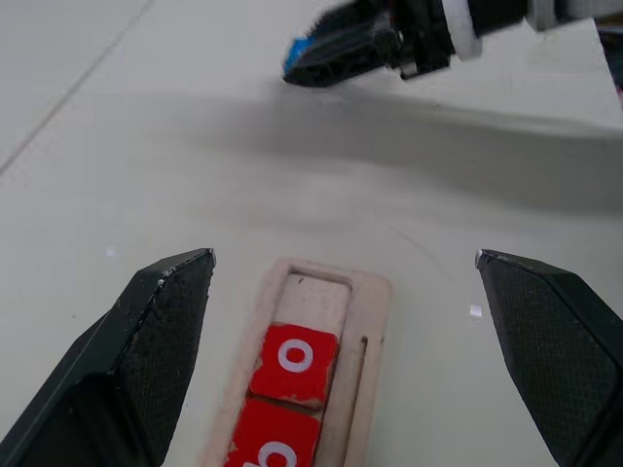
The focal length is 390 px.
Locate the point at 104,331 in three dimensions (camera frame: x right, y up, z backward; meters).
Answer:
(-0.034, -0.016, -0.063)

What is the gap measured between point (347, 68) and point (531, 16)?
100mm

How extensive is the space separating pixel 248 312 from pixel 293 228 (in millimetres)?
52

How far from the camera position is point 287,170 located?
0.229m

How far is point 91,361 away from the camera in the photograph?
58 mm

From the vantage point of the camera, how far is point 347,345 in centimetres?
17.1

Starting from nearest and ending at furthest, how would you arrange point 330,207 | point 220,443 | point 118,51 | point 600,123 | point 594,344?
1. point 594,344
2. point 220,443
3. point 330,207
4. point 600,123
5. point 118,51

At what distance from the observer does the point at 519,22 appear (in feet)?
0.643

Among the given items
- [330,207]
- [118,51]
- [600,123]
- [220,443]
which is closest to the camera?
[220,443]

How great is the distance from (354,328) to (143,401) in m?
0.122

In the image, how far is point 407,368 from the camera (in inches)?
6.59

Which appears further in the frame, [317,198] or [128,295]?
[317,198]

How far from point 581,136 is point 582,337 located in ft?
0.763

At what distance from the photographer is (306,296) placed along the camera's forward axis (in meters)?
0.185

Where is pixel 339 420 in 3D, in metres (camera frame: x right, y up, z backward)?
(0.011, -0.075, -0.155)

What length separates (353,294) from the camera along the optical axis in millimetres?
184

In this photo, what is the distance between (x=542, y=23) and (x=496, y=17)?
2.4cm

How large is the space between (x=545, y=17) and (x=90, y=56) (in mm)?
311

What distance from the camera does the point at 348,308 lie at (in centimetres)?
18.0

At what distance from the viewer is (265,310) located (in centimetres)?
18.1

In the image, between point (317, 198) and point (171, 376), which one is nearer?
point (171, 376)

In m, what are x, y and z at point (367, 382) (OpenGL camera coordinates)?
(0.024, -0.063, -0.163)

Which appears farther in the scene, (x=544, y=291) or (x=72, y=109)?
(x=72, y=109)
